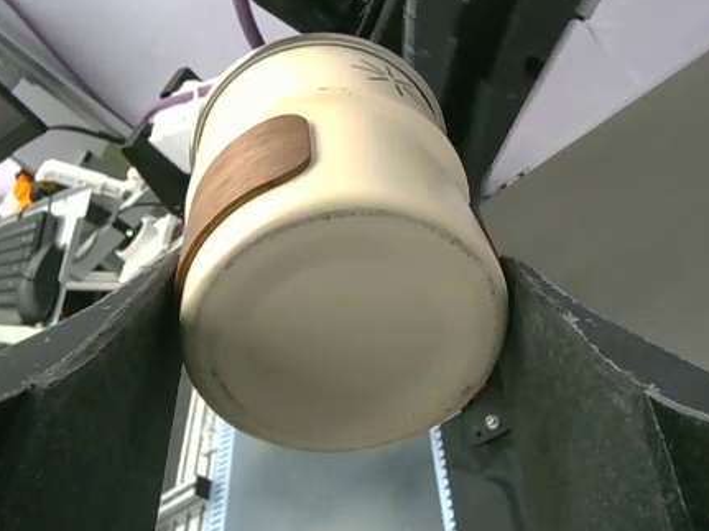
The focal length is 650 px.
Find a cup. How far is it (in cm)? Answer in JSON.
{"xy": [341, 286], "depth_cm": 11.5}
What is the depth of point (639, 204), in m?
0.719
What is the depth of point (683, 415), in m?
0.063
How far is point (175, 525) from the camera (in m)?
0.910
